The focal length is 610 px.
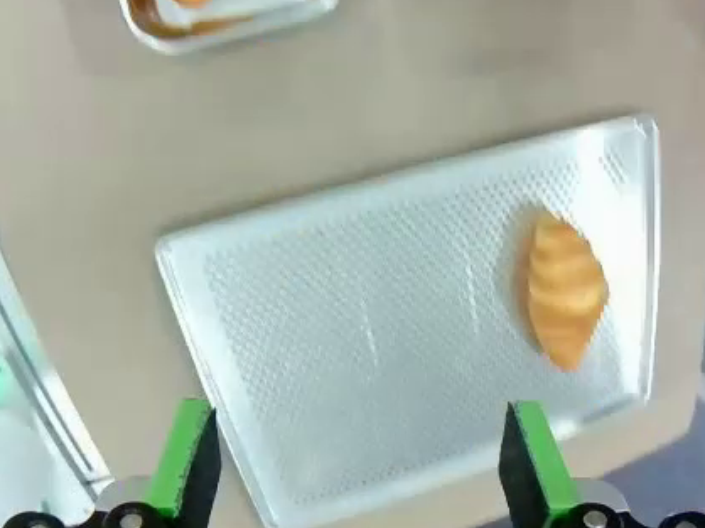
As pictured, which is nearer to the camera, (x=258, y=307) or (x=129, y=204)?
(x=129, y=204)

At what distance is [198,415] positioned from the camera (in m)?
0.132

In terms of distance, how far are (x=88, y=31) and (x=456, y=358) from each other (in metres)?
0.381

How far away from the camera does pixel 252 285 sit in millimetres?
444

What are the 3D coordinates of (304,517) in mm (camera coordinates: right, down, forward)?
(-45, 236, 538)

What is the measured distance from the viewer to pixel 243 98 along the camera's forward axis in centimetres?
39.1

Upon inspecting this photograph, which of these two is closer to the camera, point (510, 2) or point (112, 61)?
point (112, 61)

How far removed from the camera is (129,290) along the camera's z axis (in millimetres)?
424

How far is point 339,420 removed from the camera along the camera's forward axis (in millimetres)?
508

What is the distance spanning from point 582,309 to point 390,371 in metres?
0.164

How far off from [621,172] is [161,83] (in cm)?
36.8

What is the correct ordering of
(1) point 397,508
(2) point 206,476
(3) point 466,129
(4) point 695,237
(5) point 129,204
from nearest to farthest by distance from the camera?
(2) point 206,476, (5) point 129,204, (3) point 466,129, (4) point 695,237, (1) point 397,508

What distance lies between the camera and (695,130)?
18.81 inches

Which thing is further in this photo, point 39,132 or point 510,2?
point 510,2

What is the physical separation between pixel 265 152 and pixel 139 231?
0.105 meters

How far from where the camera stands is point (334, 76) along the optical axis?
398 millimetres

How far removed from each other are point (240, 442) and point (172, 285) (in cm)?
15.6

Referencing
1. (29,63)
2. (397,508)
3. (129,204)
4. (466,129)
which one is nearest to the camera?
(29,63)

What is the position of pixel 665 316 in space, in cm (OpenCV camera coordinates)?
(31.0, 5.3, 55.2)

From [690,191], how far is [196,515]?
1.737 ft

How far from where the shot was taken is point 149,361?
450 mm

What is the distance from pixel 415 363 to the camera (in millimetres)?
503

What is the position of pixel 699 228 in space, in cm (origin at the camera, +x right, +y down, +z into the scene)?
(33.2, -3.3, 52.1)
